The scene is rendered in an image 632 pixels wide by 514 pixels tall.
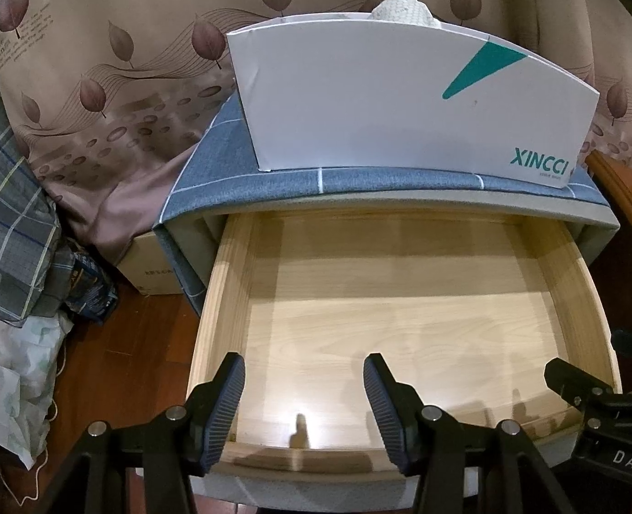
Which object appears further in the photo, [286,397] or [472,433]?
[286,397]

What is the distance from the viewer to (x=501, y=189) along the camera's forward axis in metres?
0.181

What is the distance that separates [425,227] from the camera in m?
0.341

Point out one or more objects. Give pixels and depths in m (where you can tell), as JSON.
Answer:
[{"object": "white XINCCI shoebox", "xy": [399, 105], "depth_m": 0.158}, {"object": "nightstand", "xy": [353, 182], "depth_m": 0.186}, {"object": "pulled-out wooden drawer", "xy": [221, 315], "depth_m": 0.219}, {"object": "leaf-pattern curtain", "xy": [125, 59]}]

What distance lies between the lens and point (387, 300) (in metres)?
0.285

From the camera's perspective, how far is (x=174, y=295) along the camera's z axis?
26.68 inches

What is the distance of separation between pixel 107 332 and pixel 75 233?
0.976ft

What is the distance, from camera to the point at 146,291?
0.660 m

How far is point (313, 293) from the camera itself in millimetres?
296

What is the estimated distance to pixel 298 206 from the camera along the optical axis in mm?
196

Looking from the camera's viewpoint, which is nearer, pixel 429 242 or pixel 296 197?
pixel 296 197

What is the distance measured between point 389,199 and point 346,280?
13.5 centimetres

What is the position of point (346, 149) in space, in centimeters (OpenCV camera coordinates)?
(2.2, -7.7, 18.9)

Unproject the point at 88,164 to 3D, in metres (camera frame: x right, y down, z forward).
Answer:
(-0.511, -0.228, 0.461)

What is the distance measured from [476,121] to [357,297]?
0.204m

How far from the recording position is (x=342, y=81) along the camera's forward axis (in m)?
0.150

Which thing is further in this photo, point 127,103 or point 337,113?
point 127,103

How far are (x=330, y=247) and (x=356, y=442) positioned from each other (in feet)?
0.703
